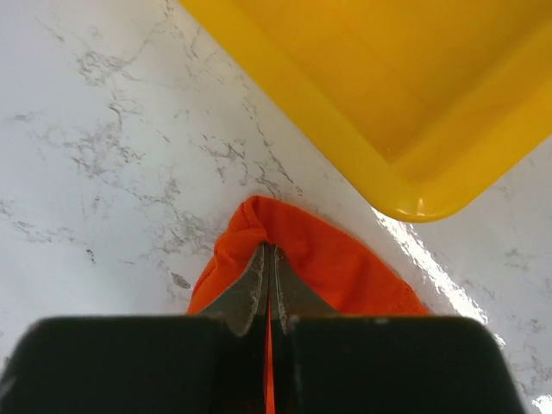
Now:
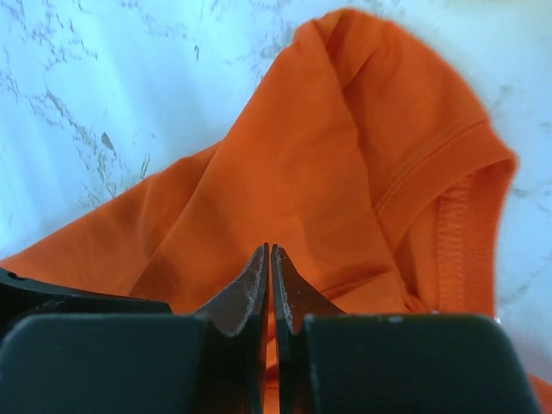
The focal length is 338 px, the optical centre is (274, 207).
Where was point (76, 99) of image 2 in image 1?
out of view
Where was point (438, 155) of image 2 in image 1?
hidden
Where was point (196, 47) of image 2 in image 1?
[88, 251]
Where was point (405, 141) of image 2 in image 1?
hidden
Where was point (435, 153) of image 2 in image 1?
hidden
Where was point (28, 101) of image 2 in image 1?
out of view
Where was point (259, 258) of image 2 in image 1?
on the gripper
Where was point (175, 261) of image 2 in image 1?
out of view
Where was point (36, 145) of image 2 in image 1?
out of view
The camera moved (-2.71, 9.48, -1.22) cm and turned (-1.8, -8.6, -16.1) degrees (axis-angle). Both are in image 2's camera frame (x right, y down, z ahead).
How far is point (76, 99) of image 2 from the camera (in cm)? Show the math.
Match in image 1: out of view, so can't triangulate
Estimated depth ≈ 25.2 cm
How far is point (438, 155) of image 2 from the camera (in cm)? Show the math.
Match in image 1: hidden, so can't triangulate
Estimated depth ≈ 15.8 cm
